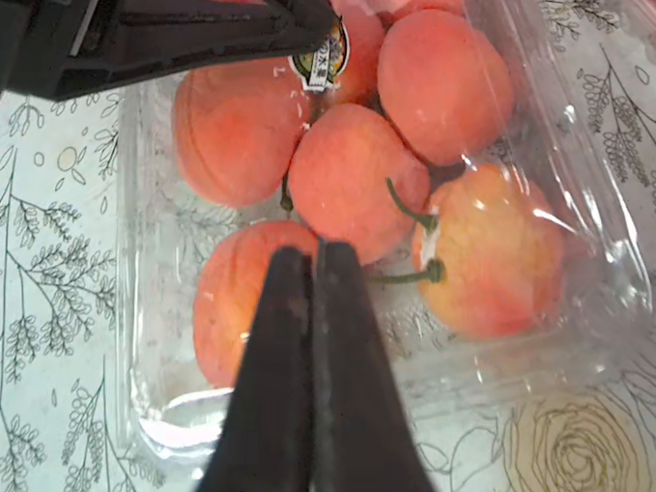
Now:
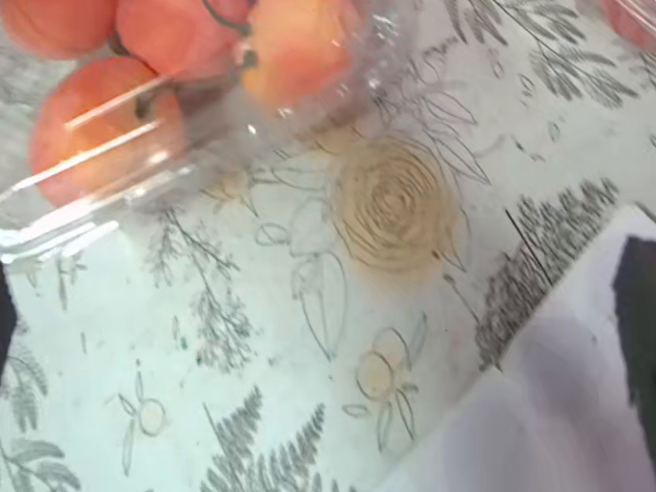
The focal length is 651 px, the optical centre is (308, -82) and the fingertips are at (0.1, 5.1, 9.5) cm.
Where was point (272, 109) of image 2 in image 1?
[454, 334]
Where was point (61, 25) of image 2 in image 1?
[237, 180]
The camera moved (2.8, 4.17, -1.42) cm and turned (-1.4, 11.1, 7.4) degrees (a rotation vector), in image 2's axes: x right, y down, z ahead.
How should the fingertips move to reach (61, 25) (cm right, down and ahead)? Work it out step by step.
Same point in image 1: (237, 180)
Lens distortion: small
Corrected for the turn = (237, 180) rotated by (1.4, -11.1, -7.4) degrees = (142, 186)
Shift in y = 186 - 25 = 161 px
Pixels from centre = 186 - (-82) = 268 px
Depth = (focal length * move down - pixels from centre * move ahead) / shift = (651 * 4.17 - 268 * (-1.42)) / 161 = (2714.67 - (-380.56)) / 161 = 3095.23 / 161 = 19.2 cm
Right of the camera ≈ -7.3 cm
Down from the camera ≈ 2.9 cm
Offset = (right, down, depth) - fingertips = (-7.3, 2.9, 19.2) - (0.1, 5.1, 9.5) = (-7.4, -2.2, 9.7) cm
Is that point where the fingertips would close? no
